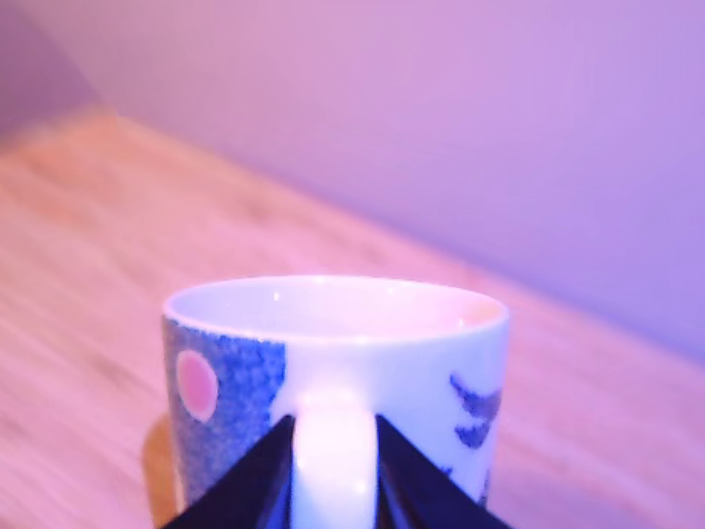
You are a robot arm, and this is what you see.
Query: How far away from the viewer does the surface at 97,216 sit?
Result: Approx. 38.9 cm.
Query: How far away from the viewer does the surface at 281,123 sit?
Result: Approx. 51.6 cm.
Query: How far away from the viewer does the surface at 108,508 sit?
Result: Approx. 23.6 cm.
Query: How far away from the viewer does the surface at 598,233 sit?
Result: Approx. 44.8 cm.
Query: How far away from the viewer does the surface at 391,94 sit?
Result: Approx. 46.5 cm.
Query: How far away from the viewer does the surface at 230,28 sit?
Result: Approx. 49.8 cm.
